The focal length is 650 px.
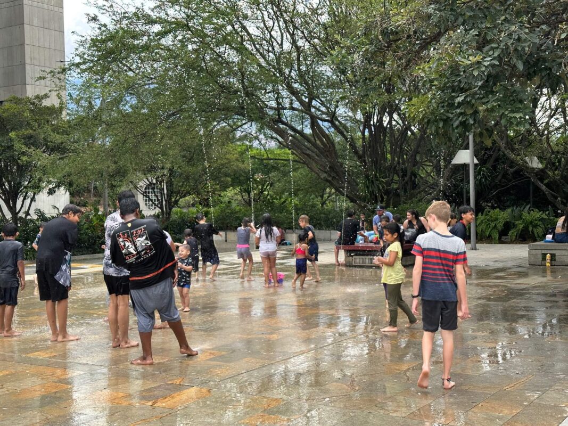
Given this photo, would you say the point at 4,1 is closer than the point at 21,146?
No

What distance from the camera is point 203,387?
6383 millimetres

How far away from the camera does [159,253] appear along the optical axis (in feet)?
23.8

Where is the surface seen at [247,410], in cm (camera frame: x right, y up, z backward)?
(-32, -170, -564)

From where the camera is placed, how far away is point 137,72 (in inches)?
801

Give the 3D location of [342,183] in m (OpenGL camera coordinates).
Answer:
(2.19, 1.08, -24.44)

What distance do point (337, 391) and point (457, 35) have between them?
20.6 ft

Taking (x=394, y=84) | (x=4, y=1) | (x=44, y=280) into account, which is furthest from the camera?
(x=4, y=1)

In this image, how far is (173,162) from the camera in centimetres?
2447

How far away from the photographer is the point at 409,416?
5344mm

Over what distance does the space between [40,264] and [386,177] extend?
17.4m

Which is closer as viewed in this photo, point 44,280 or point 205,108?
point 44,280

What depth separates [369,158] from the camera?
24656mm

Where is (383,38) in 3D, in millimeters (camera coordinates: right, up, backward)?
(1894, 3317, -12445)

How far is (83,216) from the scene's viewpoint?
30.3 m

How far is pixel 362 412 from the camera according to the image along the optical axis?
18.0ft

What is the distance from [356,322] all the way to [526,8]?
5.54 m

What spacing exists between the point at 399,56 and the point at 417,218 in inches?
168

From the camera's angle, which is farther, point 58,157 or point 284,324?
point 58,157

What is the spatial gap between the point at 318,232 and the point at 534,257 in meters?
13.7

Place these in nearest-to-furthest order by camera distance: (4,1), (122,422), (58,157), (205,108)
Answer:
(122,422) < (205,108) < (58,157) < (4,1)

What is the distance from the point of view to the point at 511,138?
2548 cm

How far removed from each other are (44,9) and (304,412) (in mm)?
36832
